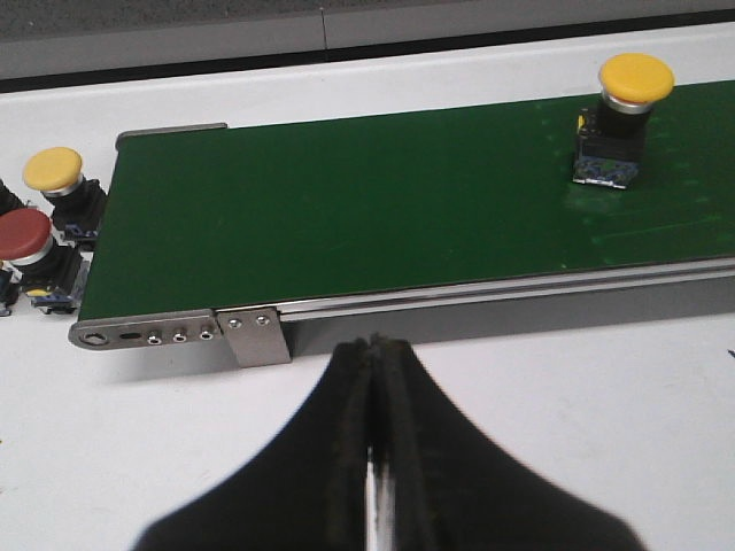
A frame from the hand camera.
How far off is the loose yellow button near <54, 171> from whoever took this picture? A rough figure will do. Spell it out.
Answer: thirty-seven centimetres
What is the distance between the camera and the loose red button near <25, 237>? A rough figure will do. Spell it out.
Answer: thirty-four centimetres
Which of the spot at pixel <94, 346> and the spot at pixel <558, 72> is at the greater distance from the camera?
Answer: the spot at pixel <558, 72>
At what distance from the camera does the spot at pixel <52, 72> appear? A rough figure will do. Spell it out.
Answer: fifty-four centimetres
